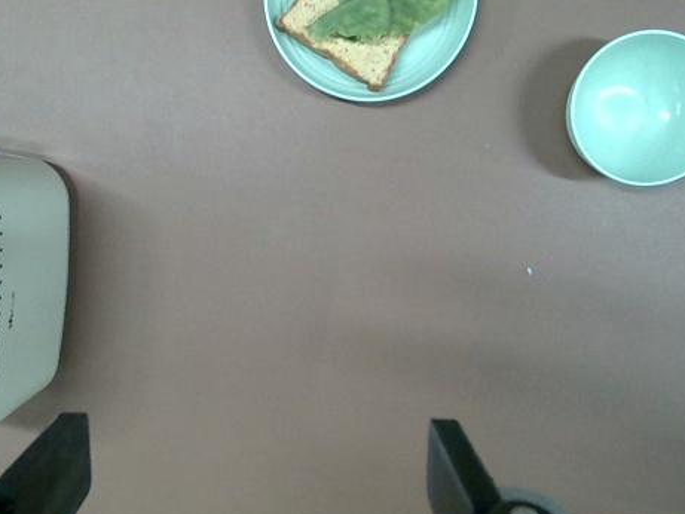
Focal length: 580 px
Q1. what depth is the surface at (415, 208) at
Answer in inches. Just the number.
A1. 22.8

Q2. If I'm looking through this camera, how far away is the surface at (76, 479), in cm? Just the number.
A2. 14.2

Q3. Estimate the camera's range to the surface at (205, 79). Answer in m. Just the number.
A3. 0.560

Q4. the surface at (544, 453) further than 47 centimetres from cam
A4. Yes

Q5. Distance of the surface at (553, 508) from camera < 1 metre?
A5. Yes

